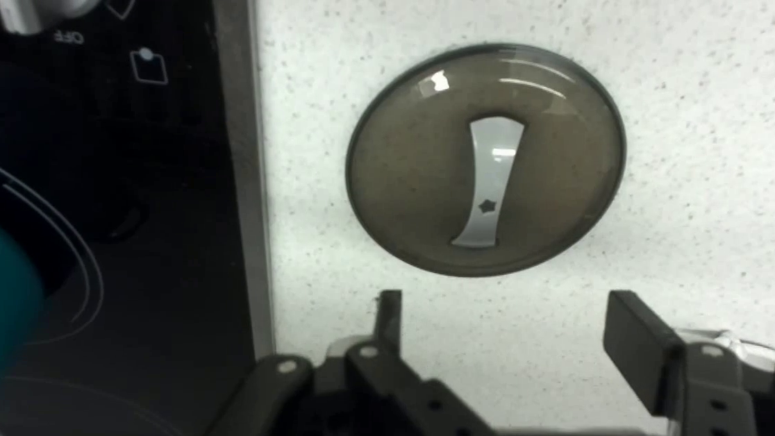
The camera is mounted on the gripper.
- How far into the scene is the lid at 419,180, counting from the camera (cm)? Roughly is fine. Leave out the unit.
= 20
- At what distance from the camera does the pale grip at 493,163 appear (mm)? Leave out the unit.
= 188
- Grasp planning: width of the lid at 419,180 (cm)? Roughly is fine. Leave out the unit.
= 11
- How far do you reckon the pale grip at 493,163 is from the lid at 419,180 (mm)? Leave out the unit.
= 30
